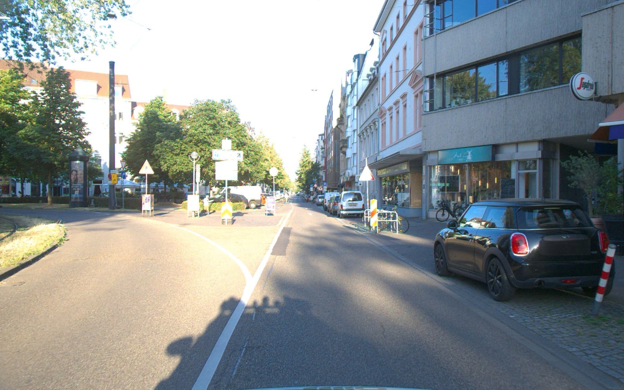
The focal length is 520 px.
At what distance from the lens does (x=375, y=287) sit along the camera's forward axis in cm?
886

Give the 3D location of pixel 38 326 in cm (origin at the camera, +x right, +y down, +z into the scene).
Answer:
(-335, 154, 631)

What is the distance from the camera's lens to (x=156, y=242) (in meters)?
16.9

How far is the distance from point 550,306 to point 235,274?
5557mm

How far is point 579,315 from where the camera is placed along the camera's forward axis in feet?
22.0

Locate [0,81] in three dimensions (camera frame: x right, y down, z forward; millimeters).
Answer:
(-31990, -10635, 52958)

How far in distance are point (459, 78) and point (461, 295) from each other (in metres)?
22.4

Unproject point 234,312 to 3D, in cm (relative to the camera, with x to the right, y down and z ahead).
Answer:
(-107, 150, 681)

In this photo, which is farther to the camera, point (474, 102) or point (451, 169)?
point (451, 169)

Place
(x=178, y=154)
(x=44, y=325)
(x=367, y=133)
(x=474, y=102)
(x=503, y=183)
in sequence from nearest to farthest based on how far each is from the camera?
(x=44, y=325) < (x=474, y=102) < (x=503, y=183) < (x=178, y=154) < (x=367, y=133)

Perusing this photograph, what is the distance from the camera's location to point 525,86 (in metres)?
23.3

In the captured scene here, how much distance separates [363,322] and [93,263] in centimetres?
801

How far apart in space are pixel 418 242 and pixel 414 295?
29.7ft

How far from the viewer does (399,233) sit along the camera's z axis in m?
21.4

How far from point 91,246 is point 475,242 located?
11.9 meters

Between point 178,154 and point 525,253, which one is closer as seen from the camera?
point 525,253

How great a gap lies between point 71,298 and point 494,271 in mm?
6408

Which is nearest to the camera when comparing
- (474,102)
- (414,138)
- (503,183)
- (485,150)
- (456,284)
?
(456,284)

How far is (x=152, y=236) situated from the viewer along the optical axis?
61.9ft

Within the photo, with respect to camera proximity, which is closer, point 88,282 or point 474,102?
point 88,282

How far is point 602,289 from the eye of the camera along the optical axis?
766 cm

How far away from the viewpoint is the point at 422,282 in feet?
30.9

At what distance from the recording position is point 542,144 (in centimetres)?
2247
